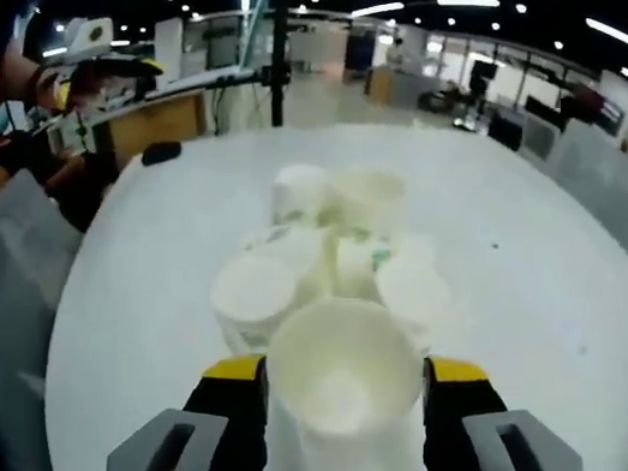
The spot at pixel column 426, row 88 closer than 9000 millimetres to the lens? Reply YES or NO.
YES.
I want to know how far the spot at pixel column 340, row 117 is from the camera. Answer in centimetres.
About 354.8 centimetres.
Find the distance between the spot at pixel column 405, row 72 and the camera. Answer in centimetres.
About 402.7 centimetres.
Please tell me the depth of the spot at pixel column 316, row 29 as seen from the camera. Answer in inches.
About 174.3 inches.
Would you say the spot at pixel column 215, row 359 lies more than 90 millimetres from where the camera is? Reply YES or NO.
YES.
